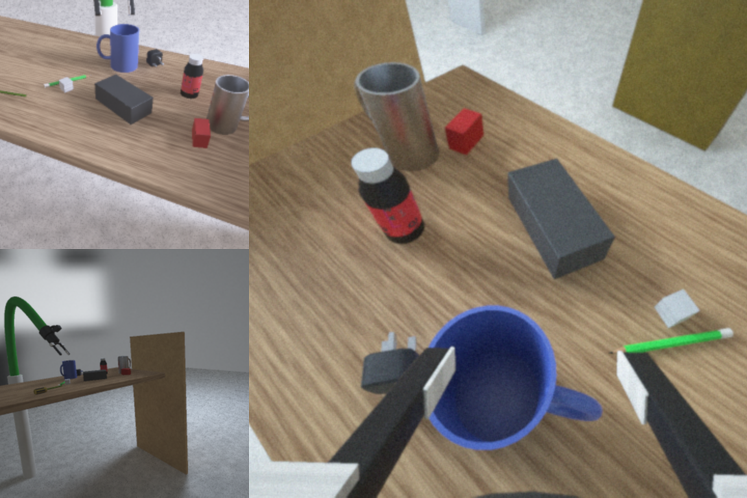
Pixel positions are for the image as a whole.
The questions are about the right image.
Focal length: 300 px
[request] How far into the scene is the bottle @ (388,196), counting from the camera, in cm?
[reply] That's 28.7cm.
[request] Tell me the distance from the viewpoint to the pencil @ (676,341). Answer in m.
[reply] About 0.261m from the camera.
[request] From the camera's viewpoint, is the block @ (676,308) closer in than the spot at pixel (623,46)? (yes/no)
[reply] yes
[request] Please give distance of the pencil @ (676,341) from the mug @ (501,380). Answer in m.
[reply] It comes to 0.164m.
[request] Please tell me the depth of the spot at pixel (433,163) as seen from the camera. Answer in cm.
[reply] It's 41.4cm away.
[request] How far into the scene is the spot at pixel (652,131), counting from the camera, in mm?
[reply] About 1560mm.
